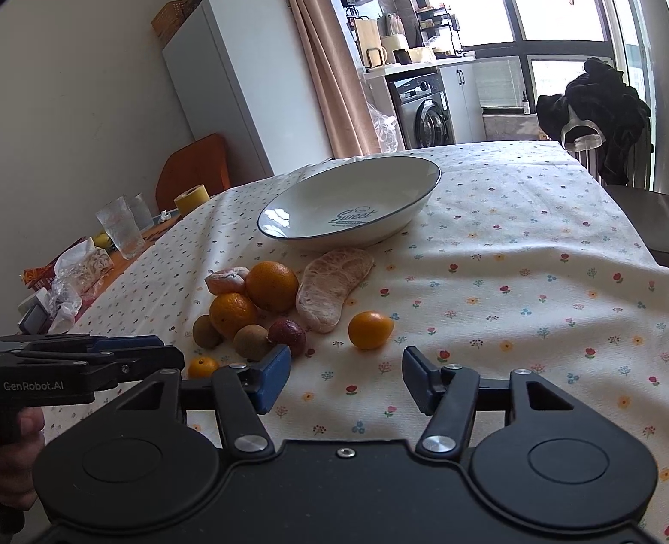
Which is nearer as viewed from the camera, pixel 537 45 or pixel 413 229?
pixel 413 229

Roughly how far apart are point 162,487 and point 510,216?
1.004 ft

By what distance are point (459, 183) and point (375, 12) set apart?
8.908 feet

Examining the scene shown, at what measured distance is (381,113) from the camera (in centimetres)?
153.6

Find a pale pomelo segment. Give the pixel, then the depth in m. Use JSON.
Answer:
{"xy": [330, 287], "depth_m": 0.240}

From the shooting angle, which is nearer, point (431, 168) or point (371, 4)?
point (431, 168)

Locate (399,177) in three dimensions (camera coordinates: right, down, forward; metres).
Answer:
(0.077, -0.113, 0.366)

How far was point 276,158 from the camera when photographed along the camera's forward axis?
112.4 centimetres

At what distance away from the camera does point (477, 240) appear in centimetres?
24.8

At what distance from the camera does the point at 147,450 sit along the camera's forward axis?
4.8cm

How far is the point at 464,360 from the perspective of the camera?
161 millimetres

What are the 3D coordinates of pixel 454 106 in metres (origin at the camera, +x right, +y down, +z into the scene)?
(0.831, -1.165, 1.922)

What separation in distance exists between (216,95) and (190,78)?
21.1 centimetres

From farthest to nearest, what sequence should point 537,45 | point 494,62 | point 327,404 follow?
point 494,62
point 537,45
point 327,404

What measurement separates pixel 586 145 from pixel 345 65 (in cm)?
100.3

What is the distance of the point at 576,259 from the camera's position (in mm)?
180

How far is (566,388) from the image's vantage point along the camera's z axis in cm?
12.1

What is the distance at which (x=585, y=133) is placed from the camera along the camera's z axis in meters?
0.751
